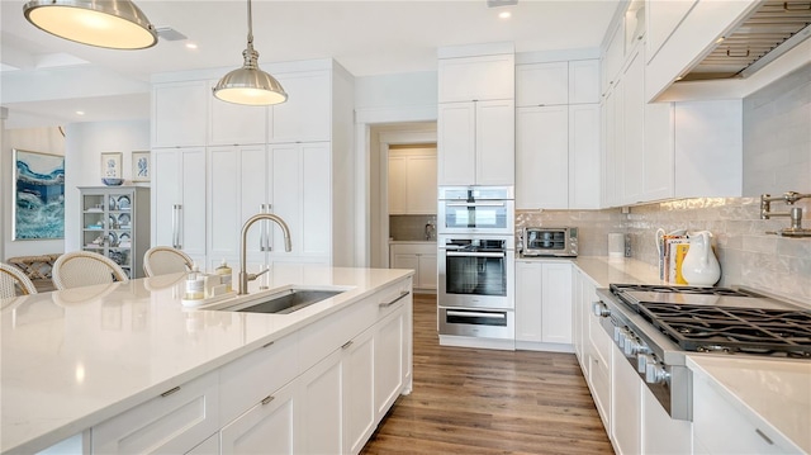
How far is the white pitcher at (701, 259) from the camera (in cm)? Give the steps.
Opposite edges: (701, 230), (701, 287)
Physical size ≈ 29.7 cm
Size in pixels = 287 - 230 = 57 px
Focal length ≈ 410 px
Distance = focal length × physical size / size in pixels = 410 × 29.7 / 57 = 213.6 cm
